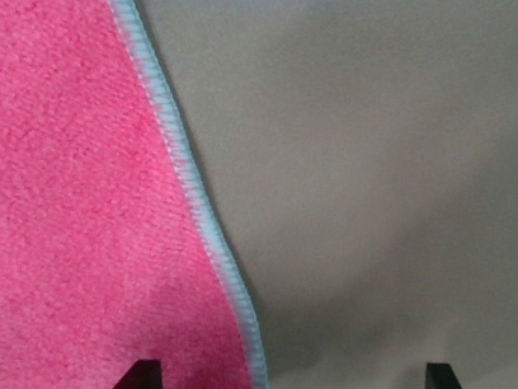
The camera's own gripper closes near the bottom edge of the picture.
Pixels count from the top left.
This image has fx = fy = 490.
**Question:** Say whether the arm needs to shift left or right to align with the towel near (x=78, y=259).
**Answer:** Going by the photo, left.

